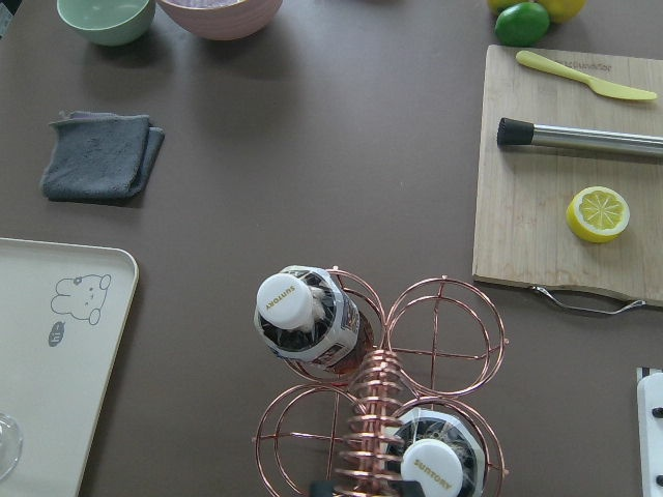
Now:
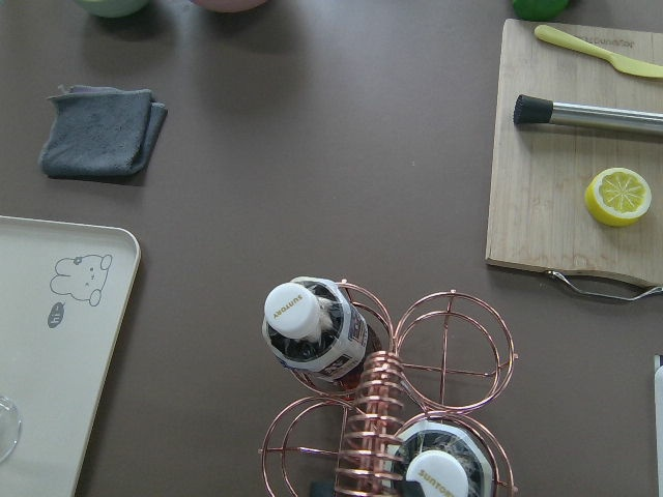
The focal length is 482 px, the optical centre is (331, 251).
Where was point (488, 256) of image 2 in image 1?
[474, 272]
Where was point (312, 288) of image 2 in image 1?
moved
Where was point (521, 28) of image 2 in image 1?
[503, 53]
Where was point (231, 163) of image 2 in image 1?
[226, 184]
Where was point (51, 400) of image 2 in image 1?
[51, 417]
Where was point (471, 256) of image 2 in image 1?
[459, 272]
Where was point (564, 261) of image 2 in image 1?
[547, 277]
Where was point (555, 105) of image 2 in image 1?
[536, 127]
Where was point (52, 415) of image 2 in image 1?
[52, 432]
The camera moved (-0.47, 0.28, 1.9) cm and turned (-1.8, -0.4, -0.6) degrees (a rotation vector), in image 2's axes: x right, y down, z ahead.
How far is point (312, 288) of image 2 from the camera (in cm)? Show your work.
Match in image 1: it moved, so can't triangulate
Depth ≈ 32.7 cm
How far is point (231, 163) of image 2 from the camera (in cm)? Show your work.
Match in image 1: (226, 184)
Lens distortion: small
With the camera's turn undone = (226, 184) rotated by (1.8, 0.4, 0.6) degrees = (230, 168)
Disparity in y = 168 - 163 = 5 px, too small to triangulate
Depth ≈ 57.7 cm
